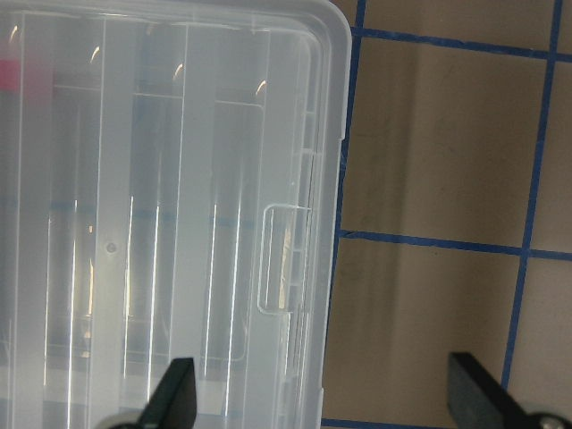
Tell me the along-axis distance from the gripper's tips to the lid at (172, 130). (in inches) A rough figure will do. 13 inches
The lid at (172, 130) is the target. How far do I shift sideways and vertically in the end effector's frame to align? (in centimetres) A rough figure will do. Left by 15 centimetres, up by 12 centimetres
